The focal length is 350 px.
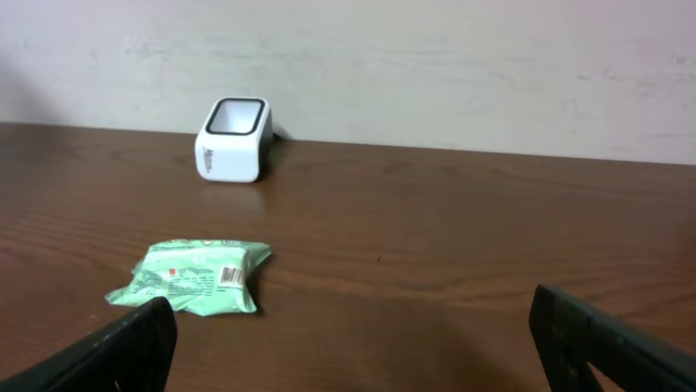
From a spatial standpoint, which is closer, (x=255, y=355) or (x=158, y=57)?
(x=255, y=355)

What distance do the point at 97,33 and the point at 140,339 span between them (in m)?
0.70

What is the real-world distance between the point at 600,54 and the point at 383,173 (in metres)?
0.37

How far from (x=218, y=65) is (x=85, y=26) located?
22.9cm

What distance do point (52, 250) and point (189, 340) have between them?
0.696 feet

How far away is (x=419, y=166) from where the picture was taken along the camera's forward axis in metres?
0.56

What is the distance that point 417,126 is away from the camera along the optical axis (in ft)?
1.98

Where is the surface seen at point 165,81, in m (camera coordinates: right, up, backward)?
(-0.313, 0.198, -0.613)

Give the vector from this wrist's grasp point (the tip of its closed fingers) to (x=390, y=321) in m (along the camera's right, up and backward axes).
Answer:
(0.040, -0.074, -0.206)

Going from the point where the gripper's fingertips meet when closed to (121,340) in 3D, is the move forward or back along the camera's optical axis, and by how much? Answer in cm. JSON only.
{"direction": "back", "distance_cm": 2.1}

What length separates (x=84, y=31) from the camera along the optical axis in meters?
0.59

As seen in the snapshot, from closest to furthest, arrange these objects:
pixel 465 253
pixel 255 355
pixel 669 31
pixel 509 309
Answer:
pixel 255 355 → pixel 509 309 → pixel 465 253 → pixel 669 31

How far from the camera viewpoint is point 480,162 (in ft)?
1.88

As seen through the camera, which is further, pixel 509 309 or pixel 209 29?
pixel 209 29

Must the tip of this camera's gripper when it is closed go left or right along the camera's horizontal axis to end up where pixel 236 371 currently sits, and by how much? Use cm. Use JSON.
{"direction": "left", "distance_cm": 8.0}

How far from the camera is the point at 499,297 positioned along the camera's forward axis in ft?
1.06

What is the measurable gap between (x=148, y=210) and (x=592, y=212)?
565 mm

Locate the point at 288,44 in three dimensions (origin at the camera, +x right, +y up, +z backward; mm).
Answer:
(-89, 239, -561)

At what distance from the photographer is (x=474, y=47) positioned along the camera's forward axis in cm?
53.4

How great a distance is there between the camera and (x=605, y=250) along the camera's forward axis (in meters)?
0.39

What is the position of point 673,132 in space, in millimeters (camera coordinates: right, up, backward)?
(531, 100, -564)

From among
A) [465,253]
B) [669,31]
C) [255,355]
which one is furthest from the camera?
[669,31]

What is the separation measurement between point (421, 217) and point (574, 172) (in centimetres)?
29.7

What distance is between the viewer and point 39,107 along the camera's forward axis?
0.67 meters

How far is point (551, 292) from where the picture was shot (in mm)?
86

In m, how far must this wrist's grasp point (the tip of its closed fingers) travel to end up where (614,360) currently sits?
0.06

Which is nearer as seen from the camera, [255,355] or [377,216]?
[255,355]
